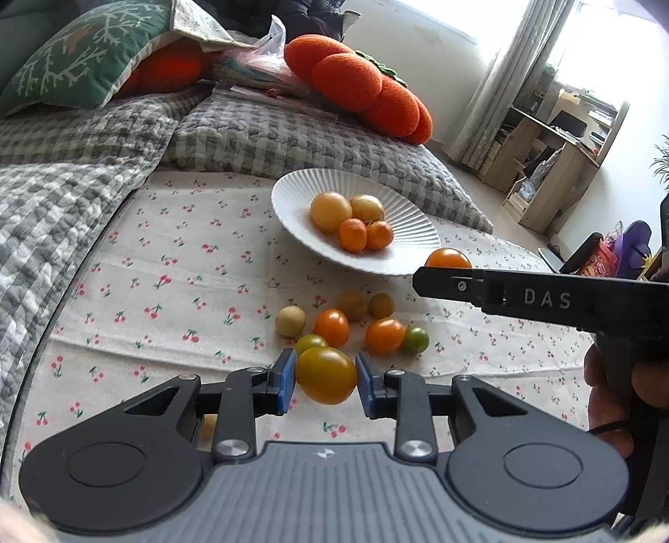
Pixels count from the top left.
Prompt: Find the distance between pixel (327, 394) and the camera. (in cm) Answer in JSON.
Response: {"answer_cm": 13.7}

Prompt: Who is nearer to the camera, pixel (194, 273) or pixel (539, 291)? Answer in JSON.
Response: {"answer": "pixel (539, 291)"}

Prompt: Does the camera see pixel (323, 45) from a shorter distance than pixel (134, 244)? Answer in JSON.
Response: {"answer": false}

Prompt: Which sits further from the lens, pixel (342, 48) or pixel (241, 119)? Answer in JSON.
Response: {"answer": "pixel (342, 48)"}

